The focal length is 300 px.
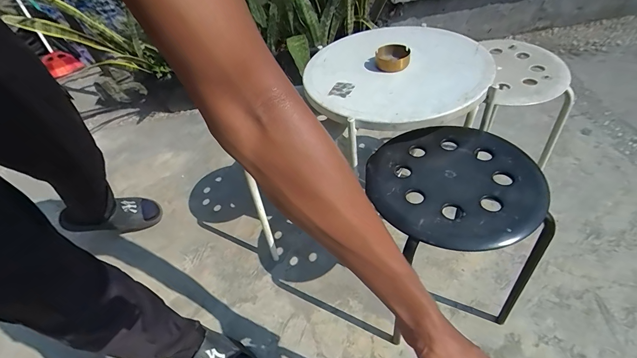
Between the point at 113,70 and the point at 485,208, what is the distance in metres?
1.989

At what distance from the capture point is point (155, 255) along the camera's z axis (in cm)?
105.9

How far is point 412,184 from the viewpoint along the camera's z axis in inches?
22.01

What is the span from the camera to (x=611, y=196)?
3.071 feet

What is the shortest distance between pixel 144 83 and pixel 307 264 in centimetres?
152.4

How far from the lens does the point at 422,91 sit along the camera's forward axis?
63.2 cm

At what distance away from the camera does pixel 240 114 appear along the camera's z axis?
0.731 feet

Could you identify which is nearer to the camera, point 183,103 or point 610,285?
point 610,285

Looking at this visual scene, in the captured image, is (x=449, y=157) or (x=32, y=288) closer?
(x=32, y=288)

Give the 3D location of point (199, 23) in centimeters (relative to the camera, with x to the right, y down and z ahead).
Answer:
(-7.0, -9.2, 17.9)

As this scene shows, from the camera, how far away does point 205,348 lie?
751 millimetres

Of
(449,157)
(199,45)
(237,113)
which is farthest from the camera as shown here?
(449,157)

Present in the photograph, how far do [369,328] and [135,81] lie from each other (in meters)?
1.808

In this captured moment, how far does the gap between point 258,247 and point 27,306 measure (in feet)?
2.057

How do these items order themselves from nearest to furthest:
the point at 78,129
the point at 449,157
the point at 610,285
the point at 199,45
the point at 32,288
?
the point at 199,45, the point at 32,288, the point at 449,157, the point at 78,129, the point at 610,285

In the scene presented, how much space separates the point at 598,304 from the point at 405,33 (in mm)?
829

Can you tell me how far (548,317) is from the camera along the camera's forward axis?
0.750m

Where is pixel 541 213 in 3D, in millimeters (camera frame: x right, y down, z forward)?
(350, 54, 476)

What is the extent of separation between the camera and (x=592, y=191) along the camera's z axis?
3.133 ft

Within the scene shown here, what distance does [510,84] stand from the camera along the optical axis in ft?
2.384

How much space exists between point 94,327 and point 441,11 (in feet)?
6.106

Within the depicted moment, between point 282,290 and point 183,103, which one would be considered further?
point 183,103

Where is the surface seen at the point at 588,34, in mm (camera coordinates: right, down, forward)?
(1405, -754, 1576)
